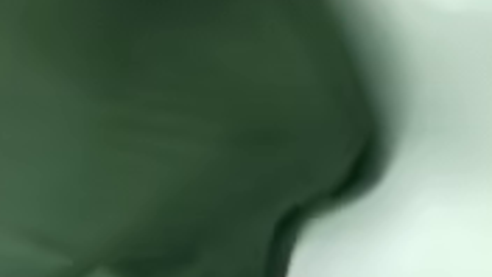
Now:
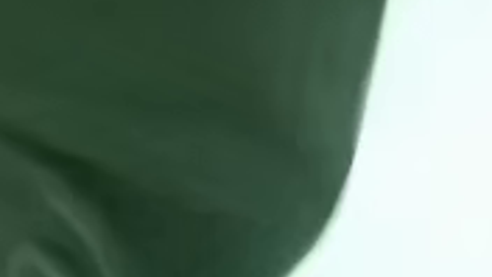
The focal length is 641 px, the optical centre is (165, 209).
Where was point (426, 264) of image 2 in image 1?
out of view
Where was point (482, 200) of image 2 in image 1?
out of view
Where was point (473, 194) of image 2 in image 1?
out of view
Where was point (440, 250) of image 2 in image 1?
out of view
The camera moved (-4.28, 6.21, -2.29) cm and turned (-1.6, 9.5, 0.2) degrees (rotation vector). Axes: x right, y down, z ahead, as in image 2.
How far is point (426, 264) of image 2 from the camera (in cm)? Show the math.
Same point in image 1: out of view, so can't triangulate
Estimated depth ≈ 22.9 cm
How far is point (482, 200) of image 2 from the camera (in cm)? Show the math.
Same point in image 1: out of view, so can't triangulate
Estimated depth ≈ 20.5 cm
